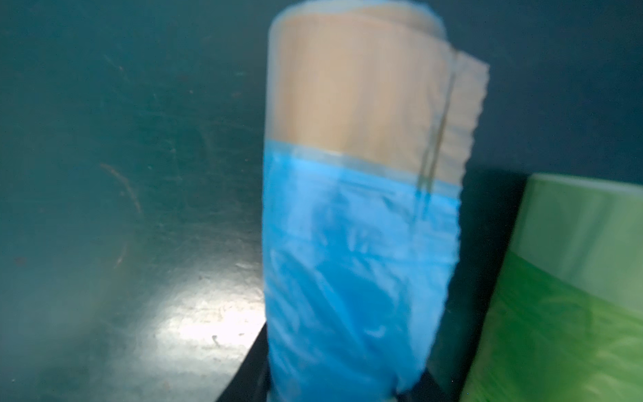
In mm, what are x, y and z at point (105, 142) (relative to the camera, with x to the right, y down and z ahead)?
(-84, -21, 87)

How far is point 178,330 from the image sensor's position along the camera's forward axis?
0.104 metres

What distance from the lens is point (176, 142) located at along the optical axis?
88 mm

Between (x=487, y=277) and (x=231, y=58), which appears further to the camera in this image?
(x=487, y=277)

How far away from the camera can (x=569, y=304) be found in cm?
7.0

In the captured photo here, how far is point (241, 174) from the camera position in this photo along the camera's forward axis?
9.2 centimetres

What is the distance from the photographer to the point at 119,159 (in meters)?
0.088

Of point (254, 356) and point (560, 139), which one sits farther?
point (560, 139)

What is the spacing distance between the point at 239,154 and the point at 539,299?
0.376ft

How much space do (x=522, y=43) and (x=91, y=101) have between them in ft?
0.543

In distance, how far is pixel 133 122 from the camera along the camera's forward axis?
0.086 metres

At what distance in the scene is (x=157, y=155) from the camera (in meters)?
0.089

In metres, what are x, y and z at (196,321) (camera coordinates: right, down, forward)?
(-0.056, 0.050, 0.103)

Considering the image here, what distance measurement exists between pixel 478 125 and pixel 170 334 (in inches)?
6.12

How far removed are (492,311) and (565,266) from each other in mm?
36

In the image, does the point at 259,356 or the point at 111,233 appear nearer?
the point at 259,356

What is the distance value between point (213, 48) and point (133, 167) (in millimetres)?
53

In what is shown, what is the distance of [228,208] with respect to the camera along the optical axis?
3.70 inches

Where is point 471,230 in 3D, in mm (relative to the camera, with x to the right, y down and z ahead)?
(64, 11, 99)

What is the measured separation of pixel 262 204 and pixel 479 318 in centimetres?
10.8

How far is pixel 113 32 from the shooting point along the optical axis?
79mm
